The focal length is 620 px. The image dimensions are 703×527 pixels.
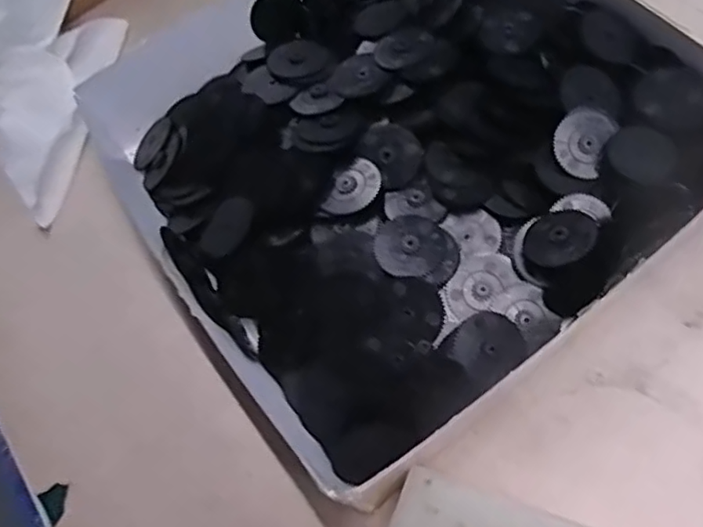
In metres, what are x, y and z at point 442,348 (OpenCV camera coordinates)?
(0.033, 0.029, 0.217)

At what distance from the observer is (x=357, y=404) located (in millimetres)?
216

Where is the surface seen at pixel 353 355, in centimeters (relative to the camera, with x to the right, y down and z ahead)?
(0.2, 3.2, 22.1)

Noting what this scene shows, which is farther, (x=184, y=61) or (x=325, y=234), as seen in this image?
(x=184, y=61)

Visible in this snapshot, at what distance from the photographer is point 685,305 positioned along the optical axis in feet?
0.712

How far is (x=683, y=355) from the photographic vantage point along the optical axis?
0.211 meters

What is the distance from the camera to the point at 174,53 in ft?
0.954

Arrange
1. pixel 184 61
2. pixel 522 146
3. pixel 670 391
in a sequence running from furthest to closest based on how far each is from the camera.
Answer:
pixel 184 61 > pixel 522 146 > pixel 670 391

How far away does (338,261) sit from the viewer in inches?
9.46

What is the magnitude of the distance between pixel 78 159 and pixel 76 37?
76 mm

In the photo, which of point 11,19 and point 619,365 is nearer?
point 619,365

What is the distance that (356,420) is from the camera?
21.4 centimetres

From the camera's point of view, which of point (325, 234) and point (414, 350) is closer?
point (414, 350)

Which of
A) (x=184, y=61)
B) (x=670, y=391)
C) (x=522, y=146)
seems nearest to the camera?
(x=670, y=391)

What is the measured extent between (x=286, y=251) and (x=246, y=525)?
9.6cm

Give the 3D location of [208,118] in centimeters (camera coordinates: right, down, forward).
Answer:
(-6.0, -6.3, 28.1)

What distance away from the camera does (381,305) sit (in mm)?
227

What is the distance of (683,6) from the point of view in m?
0.267

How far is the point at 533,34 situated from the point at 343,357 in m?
0.153

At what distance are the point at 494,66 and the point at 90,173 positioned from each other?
186 mm

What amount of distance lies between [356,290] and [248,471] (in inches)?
2.78

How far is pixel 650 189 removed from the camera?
0.206 m

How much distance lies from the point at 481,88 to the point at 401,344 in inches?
4.26
